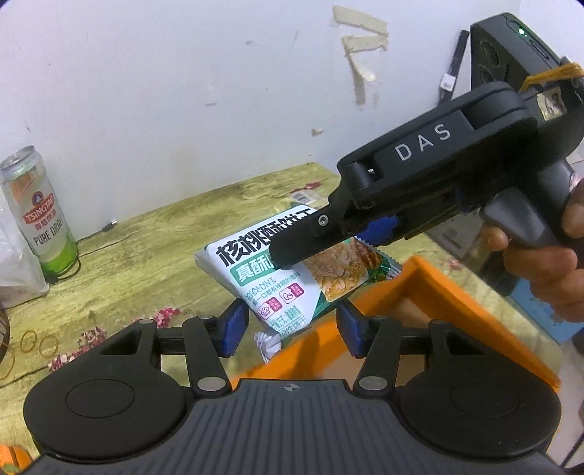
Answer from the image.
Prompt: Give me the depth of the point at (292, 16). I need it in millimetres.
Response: 316 millimetres

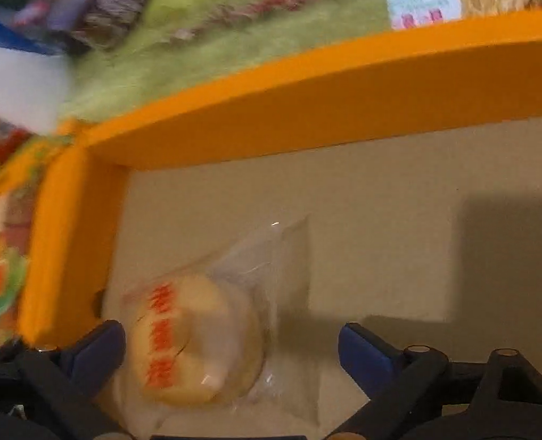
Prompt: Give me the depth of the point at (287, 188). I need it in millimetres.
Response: 215 millimetres

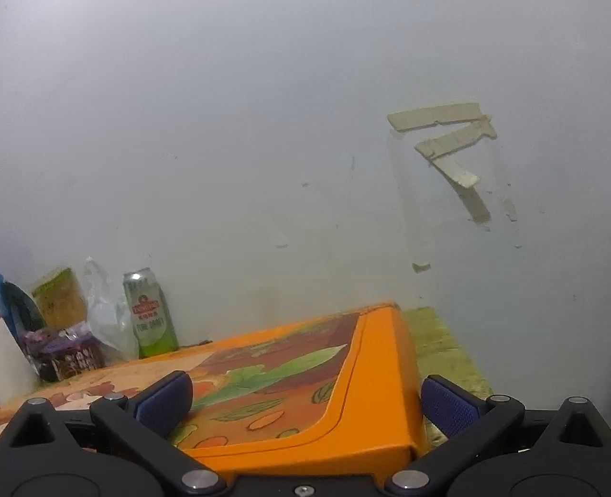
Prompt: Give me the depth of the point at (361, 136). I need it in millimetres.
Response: 561 millimetres

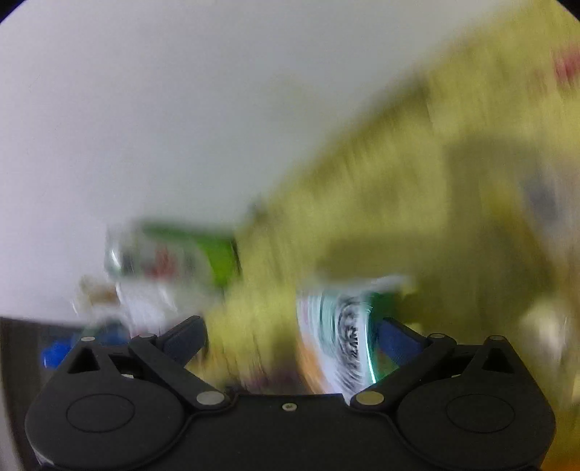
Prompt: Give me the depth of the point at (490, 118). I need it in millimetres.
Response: 114 millimetres

